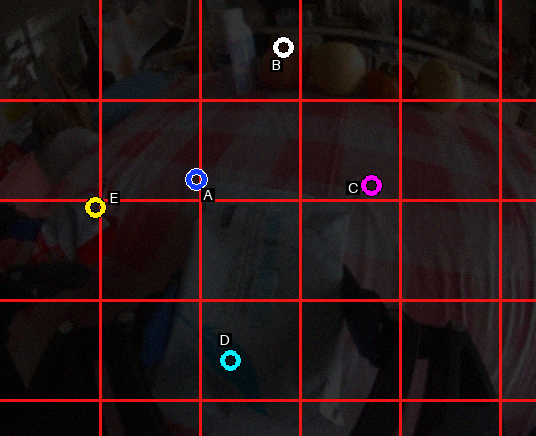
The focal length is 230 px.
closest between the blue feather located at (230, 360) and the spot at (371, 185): The blue feather located at (230, 360).
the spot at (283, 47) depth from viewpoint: 27.0 cm.
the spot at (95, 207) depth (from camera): 10.5 cm.
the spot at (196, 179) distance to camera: 19.8 cm.
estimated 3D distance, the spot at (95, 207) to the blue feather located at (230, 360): 10.8 cm.
